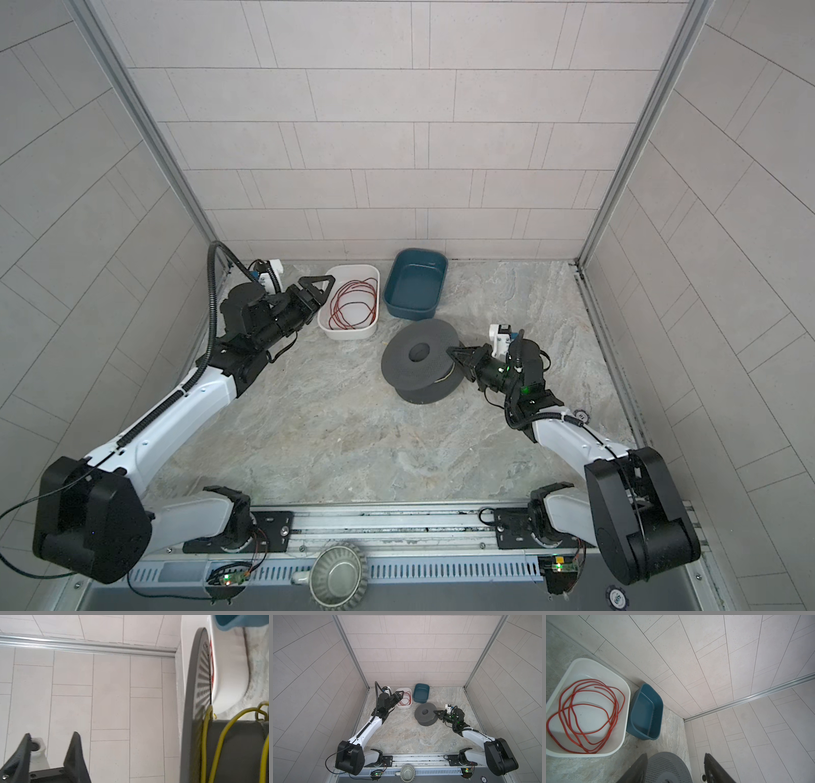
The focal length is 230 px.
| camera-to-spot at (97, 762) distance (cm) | 81.7 |
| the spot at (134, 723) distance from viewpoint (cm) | 85.3 |
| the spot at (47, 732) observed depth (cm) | 84.2 |
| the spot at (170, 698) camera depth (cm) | 87.8 |
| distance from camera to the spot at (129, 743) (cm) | 83.5 |
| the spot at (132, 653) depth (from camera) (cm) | 91.0 |
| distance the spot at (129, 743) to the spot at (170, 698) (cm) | 21.9 |
